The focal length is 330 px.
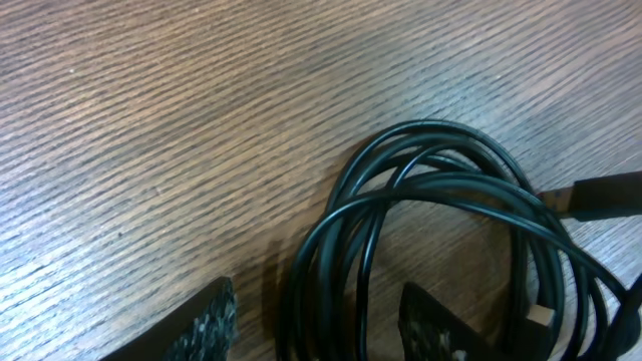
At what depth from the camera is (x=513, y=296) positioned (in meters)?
0.119

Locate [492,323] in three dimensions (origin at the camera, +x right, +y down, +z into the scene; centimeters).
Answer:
(6.4, 5.3, 12.1)

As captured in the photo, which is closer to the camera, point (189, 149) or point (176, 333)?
point (176, 333)

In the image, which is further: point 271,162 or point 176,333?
point 271,162

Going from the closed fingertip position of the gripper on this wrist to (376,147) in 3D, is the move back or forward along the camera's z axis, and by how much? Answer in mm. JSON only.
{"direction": "forward", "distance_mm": 20}

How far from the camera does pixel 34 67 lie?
9.4 cm

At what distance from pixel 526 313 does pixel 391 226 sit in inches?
2.27

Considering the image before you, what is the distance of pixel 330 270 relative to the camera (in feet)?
0.322

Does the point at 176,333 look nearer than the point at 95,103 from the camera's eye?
Yes

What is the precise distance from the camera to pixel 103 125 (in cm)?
9.7

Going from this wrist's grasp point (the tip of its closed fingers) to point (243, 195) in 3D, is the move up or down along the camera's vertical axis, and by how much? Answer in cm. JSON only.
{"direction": "up", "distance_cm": 2.9}

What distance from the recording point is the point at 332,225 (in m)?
0.098

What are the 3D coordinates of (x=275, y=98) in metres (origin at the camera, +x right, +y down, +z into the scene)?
(-0.016, -0.028, 0.110)

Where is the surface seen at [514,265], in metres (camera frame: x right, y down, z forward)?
(0.073, 0.032, 0.122)

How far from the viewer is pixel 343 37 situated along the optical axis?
0.118m

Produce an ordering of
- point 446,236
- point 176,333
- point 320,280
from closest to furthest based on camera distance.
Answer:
point 176,333
point 320,280
point 446,236

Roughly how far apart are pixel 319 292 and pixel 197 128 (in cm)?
6.3

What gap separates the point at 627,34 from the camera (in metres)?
0.153

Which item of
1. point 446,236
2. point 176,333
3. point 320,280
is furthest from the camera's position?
point 446,236

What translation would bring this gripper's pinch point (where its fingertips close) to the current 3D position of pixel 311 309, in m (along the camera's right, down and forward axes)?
(-0.002, 0.006, 0.007)

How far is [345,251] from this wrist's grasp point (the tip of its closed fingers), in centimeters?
1.6

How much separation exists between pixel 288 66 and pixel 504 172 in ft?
0.281

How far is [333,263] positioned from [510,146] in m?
0.089

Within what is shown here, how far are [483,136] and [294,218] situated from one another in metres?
0.074

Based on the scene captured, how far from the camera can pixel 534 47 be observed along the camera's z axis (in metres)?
0.139

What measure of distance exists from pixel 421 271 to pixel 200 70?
4.04 inches

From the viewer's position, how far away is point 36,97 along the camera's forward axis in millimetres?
94
